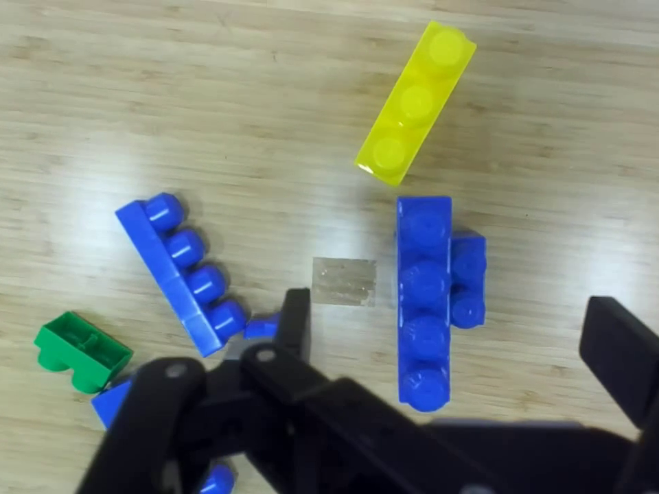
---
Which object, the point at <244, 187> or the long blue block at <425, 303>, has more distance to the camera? The point at <244, 187>.
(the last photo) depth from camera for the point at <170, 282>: 382 mm.
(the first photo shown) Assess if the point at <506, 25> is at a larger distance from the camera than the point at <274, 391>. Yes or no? Yes.
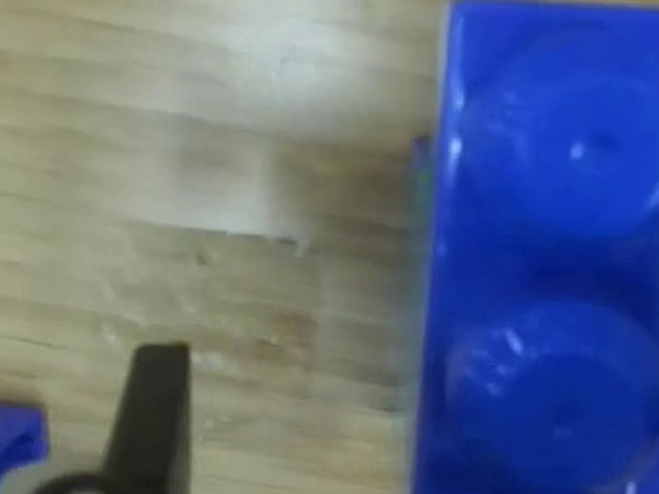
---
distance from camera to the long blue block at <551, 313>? 145 mm.
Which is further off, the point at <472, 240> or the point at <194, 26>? The point at <194, 26>.
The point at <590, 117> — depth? 137 mm.
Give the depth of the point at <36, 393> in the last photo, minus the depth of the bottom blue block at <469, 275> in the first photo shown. -48 mm.
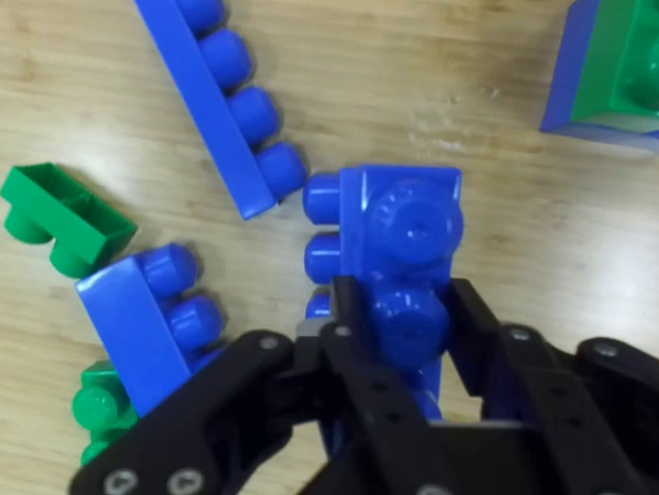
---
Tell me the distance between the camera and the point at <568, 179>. 269 mm.
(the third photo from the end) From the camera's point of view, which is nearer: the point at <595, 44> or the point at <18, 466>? The point at <595, 44>.
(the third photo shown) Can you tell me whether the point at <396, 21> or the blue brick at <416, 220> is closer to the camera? The blue brick at <416, 220>.
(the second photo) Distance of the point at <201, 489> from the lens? 275 mm.
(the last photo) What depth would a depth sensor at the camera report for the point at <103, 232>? 283 mm.
